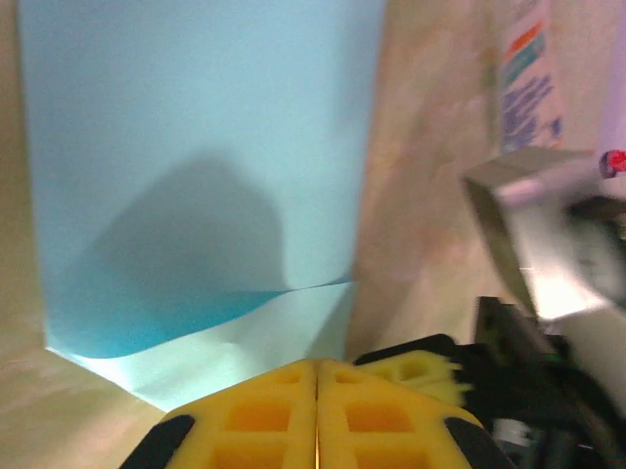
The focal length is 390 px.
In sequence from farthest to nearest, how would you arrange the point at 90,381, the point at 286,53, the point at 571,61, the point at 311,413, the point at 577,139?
1. the point at 577,139
2. the point at 571,61
3. the point at 286,53
4. the point at 90,381
5. the point at 311,413

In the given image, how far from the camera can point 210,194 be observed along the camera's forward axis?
0.10 metres

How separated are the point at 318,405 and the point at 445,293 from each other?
0.17m

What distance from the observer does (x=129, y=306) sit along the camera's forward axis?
89 millimetres

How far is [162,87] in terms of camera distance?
0.09 metres

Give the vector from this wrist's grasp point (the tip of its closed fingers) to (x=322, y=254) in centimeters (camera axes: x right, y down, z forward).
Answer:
(0.2, -2.3, 4.1)

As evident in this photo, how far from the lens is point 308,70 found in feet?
0.38

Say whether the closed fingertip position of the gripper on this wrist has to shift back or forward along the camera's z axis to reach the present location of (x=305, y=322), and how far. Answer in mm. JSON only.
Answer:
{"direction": "forward", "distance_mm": 41}

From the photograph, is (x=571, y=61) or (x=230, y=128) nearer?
(x=230, y=128)

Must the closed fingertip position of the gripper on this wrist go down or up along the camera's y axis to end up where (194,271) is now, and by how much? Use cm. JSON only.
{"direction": "up", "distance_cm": 2.0}

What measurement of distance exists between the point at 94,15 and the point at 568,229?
0.11 meters

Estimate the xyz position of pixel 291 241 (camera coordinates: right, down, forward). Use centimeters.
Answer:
(-0.7, 0.2, 12.4)

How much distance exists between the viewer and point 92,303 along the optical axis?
0.08 meters

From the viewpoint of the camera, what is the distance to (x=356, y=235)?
5.85 inches

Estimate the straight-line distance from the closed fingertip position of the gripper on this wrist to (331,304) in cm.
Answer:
5.0

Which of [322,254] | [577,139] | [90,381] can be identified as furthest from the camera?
[577,139]

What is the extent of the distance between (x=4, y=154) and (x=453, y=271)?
0.21 metres

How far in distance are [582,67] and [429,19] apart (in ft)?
0.97

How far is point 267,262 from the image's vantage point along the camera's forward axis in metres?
0.12

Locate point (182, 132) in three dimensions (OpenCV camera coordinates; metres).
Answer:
(-0.031, -0.024, 0.091)

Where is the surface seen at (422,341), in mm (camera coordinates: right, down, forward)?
(41, 40, 143)

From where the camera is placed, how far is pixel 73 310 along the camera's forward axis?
0.08 m

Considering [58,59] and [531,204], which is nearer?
[58,59]

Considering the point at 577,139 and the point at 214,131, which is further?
the point at 577,139

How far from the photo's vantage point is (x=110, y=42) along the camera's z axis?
0.251 ft

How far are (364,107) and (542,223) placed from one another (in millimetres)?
72

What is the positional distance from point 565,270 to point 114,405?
0.376ft
